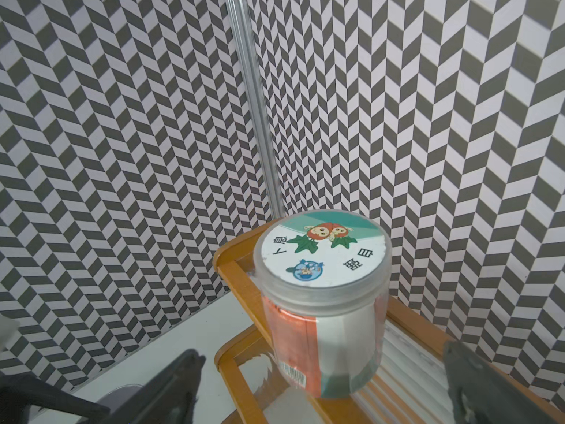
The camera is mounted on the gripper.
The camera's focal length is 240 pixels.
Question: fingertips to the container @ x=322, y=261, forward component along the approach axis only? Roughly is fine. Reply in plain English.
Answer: Ignoring sideways offset, the container @ x=322, y=261 is ahead of the fingertips along the gripper's pointing direction by 0.05 meters.

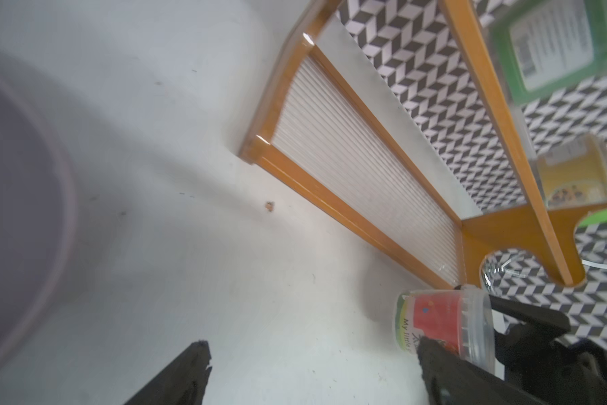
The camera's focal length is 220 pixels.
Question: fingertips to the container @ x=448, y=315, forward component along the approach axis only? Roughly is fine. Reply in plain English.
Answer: Ignoring sideways offset, the container @ x=448, y=315 is ahead of the fingertips along the gripper's pointing direction by 0.07 meters.

